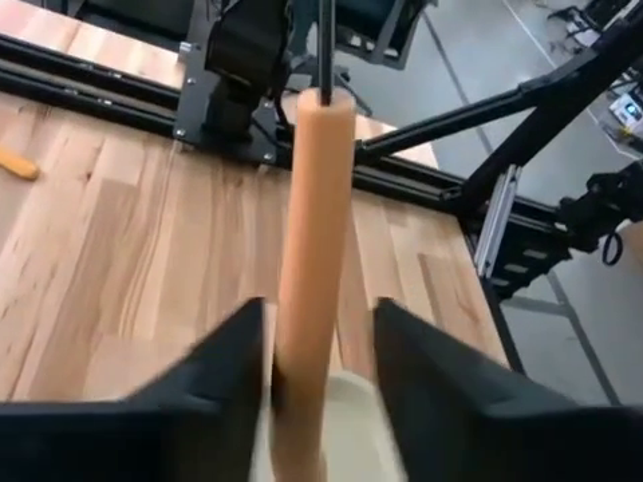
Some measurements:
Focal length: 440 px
What's the camera's distance to the fork at pixel 307,255?
1: 8.7 cm 2: 16.6 cm
1: 8.7 cm
Can you tell how far pixel 232,233 is from the camera?
1: 83.4 cm 2: 46.9 cm
2: 46.9 cm
What's the range from the camera to pixel 247,371?
1: 11.7 cm 2: 7.1 cm
2: 7.1 cm
Which is the more distant of pixel 177,101 and pixel 15,181?
1: pixel 15,181 2: pixel 177,101
2: pixel 177,101
